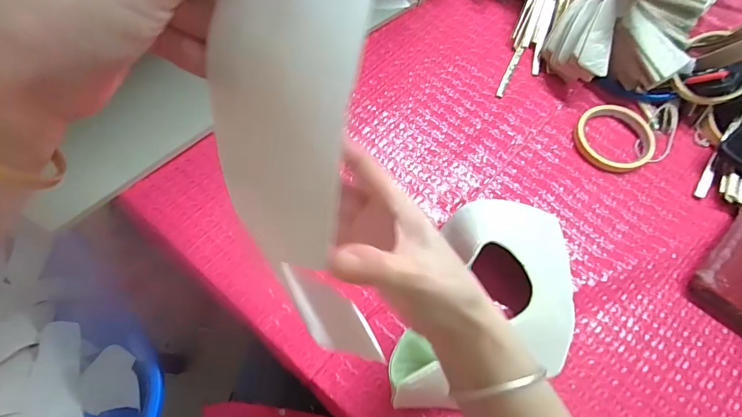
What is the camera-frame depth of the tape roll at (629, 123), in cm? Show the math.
Edge pixels: (573, 139), (656, 139)
Actual size parallel to the image plane ≈ 10.0 cm
Size in the image = 656 − 573 = 83 px
Focal length ≈ 390 px
Depth = focal length × actual size ÷ size in the image = 390 × 10.0 ÷ 83 = 47.0 cm
